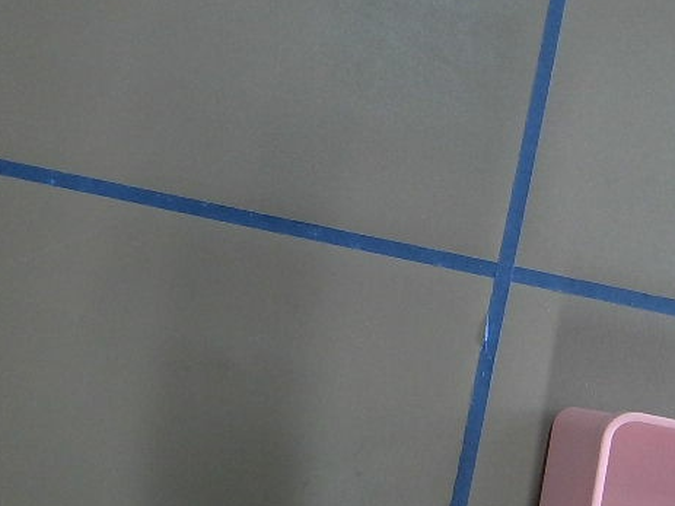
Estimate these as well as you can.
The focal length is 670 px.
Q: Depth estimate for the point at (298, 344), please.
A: That's 41.4 cm.
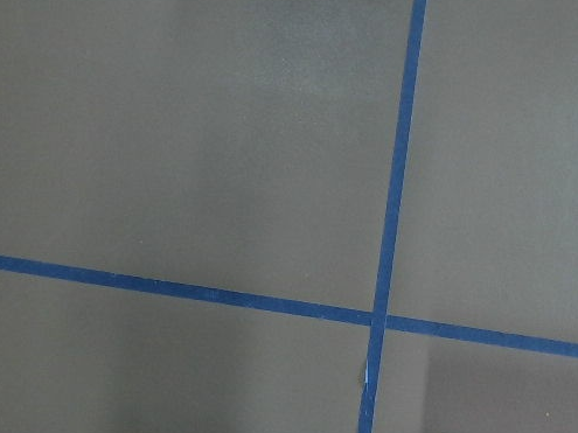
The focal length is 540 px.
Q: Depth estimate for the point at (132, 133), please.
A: That's 40.1 cm.
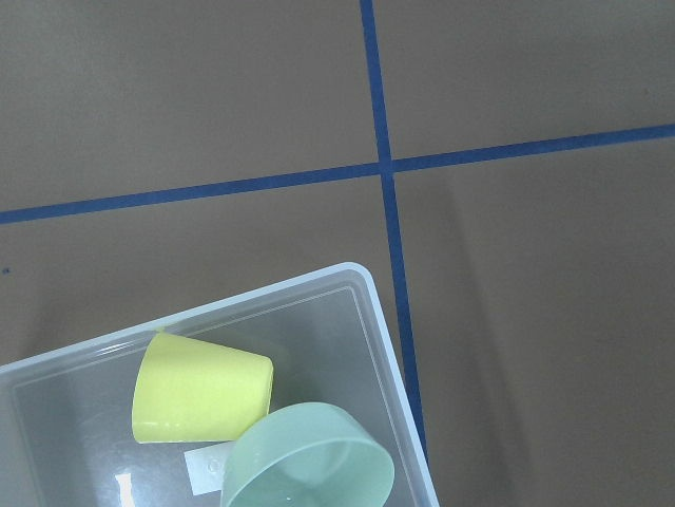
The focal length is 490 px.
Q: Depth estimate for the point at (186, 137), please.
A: That's 39.3 cm.
